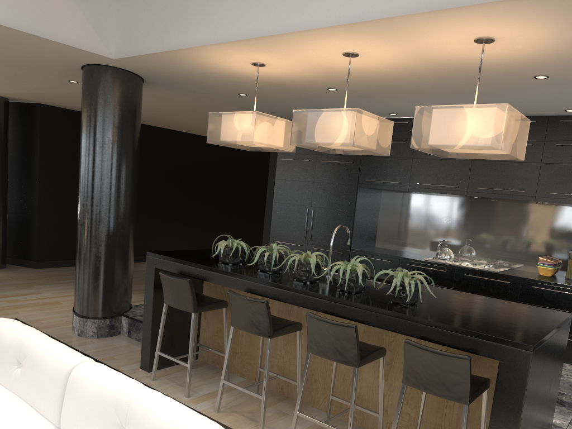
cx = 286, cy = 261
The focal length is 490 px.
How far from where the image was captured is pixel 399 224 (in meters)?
6.90

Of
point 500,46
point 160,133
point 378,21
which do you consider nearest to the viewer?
point 378,21

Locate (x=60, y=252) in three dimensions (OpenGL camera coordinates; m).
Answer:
(-3.98, 0.17, -8.68)

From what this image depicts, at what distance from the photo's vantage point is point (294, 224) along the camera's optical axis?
7170 mm

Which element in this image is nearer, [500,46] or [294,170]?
[500,46]

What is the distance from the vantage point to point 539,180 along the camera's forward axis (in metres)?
5.16

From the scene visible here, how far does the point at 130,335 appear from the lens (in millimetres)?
5249

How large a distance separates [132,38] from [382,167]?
332 cm

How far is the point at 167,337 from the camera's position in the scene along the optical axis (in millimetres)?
4473

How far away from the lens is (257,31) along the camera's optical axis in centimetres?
342

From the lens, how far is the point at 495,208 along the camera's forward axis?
20.0 feet

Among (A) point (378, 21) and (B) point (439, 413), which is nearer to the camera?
(A) point (378, 21)

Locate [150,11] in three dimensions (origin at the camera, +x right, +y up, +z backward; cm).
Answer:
(-113, 209, -412)

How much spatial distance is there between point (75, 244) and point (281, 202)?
13.4 feet

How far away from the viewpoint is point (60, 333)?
5.19m

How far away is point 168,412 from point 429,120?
2230 mm

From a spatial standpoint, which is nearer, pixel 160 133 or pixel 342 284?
pixel 342 284

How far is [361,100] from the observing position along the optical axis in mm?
5284

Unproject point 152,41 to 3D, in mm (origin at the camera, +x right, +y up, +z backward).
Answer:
(-1119, 1846, -4125)

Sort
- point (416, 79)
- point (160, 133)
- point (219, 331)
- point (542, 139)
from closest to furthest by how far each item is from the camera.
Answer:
point (416, 79), point (219, 331), point (542, 139), point (160, 133)

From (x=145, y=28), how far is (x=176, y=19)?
41 cm

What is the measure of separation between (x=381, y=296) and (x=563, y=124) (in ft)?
10.5

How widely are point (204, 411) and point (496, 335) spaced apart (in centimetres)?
220
